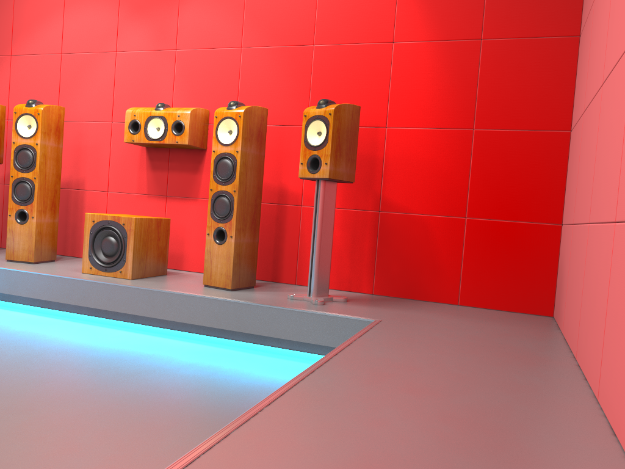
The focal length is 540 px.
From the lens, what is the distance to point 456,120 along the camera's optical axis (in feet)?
10.1

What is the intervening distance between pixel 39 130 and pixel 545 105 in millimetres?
3021

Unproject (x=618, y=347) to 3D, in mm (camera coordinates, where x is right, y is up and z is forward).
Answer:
(741, -274, 1310)

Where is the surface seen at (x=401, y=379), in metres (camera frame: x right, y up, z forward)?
(0.26, -0.42, 1.58)

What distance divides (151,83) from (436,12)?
1.96 m

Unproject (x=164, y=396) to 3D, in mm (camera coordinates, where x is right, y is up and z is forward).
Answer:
(-545, -594, 1993)

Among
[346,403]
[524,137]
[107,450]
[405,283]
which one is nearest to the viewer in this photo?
[346,403]

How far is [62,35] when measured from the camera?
13.2 feet

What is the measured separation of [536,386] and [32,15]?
4320 mm

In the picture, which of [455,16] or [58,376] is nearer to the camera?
[58,376]

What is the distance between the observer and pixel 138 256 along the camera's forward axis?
315cm

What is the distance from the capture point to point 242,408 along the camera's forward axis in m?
1.93

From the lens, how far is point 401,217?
319 cm

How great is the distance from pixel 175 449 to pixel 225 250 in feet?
4.98

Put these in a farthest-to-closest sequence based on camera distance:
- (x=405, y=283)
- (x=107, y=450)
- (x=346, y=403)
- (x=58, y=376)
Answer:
1. (x=405, y=283)
2. (x=58, y=376)
3. (x=107, y=450)
4. (x=346, y=403)

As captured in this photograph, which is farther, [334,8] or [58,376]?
[334,8]

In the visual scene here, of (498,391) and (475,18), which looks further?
(475,18)

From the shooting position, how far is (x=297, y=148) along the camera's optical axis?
3405mm

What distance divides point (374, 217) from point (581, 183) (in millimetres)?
1248

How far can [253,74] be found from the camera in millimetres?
3503

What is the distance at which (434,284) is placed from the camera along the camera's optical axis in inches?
123

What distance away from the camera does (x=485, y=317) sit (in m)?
2.74

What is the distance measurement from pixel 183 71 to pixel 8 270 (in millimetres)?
1682
